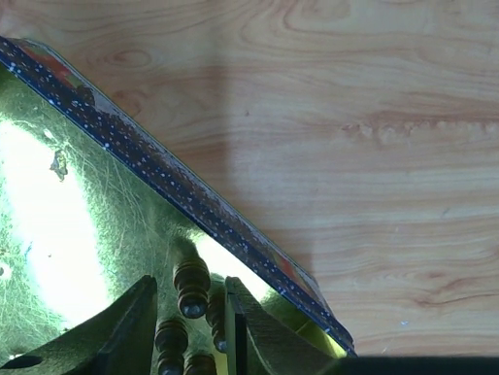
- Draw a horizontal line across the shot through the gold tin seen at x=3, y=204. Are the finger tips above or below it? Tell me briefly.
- The finger tips appear below the gold tin seen at x=3, y=204 in the shot.
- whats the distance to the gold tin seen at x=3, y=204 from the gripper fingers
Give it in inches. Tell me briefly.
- About 3.3 in.
